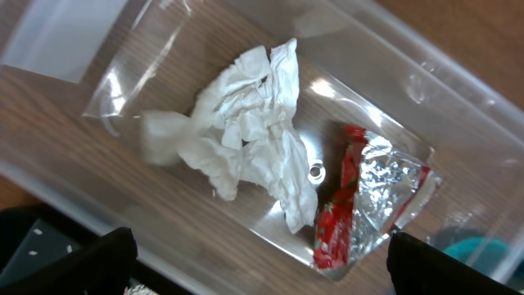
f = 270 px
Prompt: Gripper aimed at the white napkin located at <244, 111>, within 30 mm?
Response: Yes.

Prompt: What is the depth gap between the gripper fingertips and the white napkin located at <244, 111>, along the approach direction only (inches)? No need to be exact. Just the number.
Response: 5

